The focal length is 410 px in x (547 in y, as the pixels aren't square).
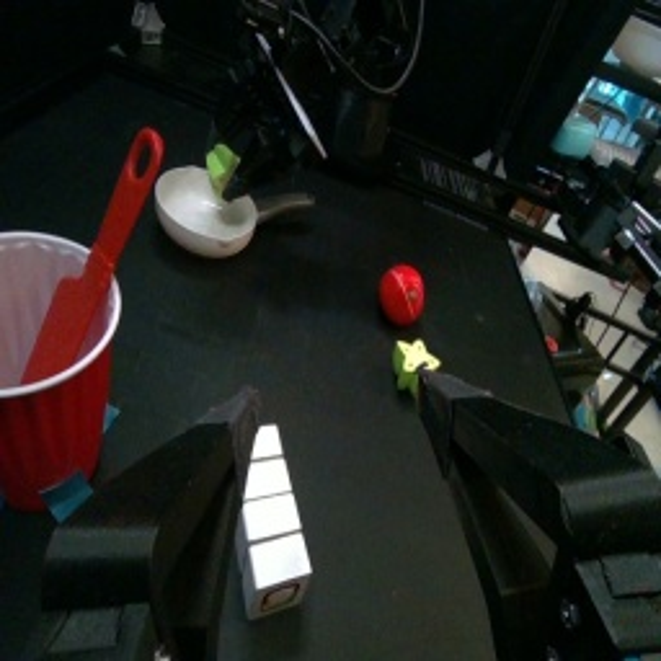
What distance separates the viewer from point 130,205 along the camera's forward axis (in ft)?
0.768

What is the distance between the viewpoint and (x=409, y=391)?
0.444 metres

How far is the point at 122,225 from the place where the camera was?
236 mm

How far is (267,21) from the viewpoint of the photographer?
415mm
